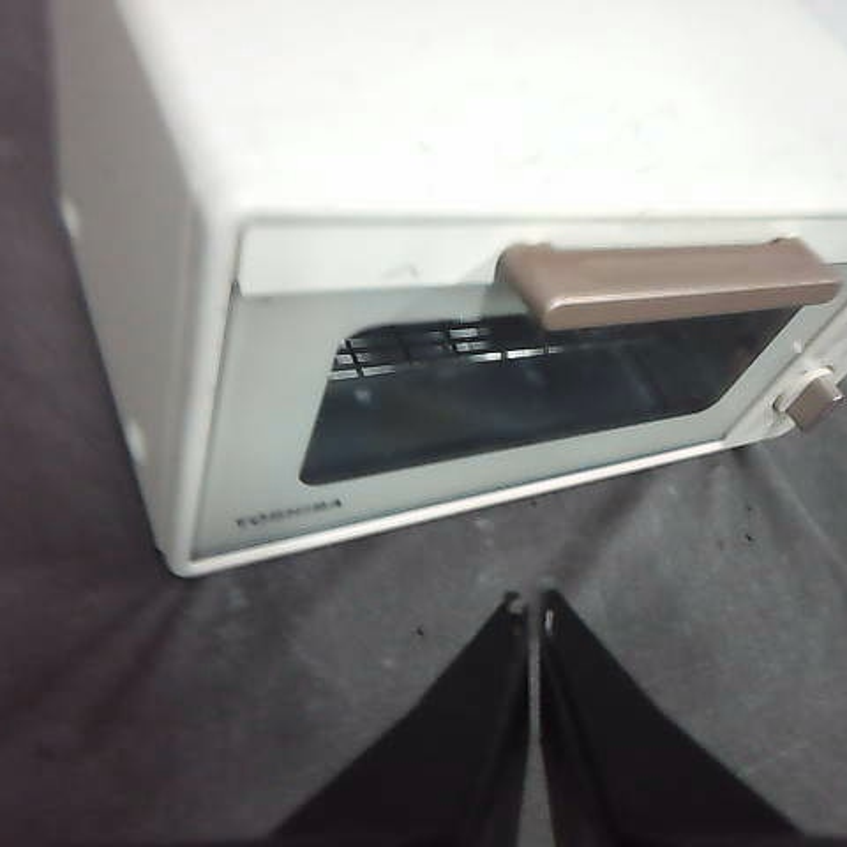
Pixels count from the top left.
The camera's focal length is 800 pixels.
For the fingertips to be even with the oven @ 540,267, the arm must advance 5 in.
